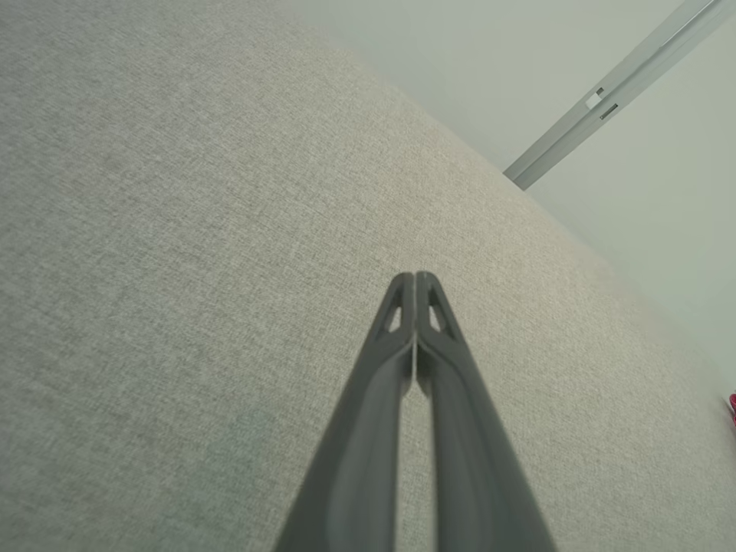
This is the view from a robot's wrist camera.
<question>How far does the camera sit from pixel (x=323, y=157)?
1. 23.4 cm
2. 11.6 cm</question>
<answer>1</answer>
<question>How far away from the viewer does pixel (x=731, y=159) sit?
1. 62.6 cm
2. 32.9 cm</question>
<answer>1</answer>
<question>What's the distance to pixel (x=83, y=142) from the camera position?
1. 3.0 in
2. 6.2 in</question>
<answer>2</answer>
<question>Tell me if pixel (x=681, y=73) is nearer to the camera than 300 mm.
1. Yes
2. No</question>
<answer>2</answer>
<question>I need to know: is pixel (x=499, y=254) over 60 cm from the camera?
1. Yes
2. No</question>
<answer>2</answer>
